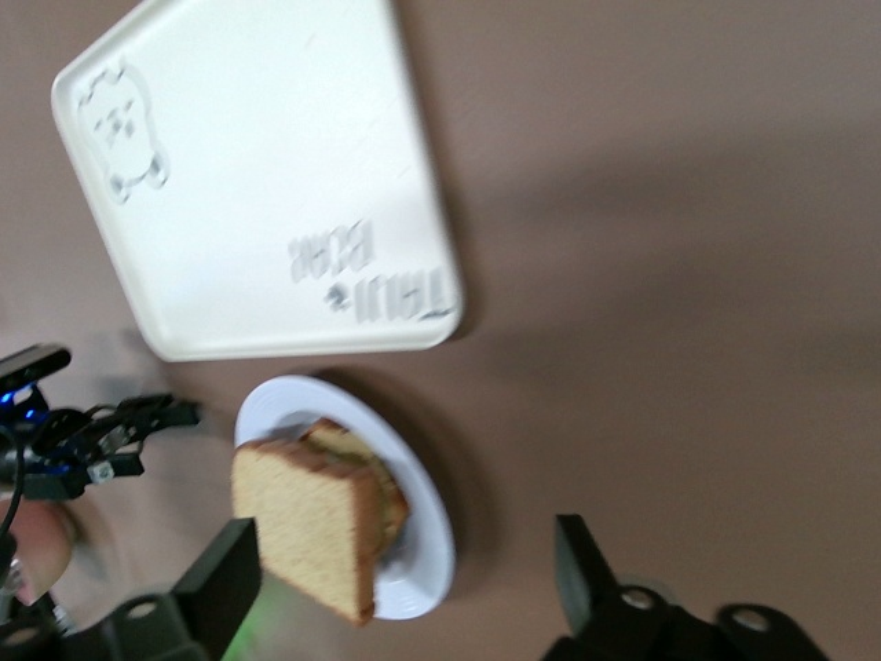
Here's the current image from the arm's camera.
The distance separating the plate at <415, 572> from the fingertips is 0.269 meters.
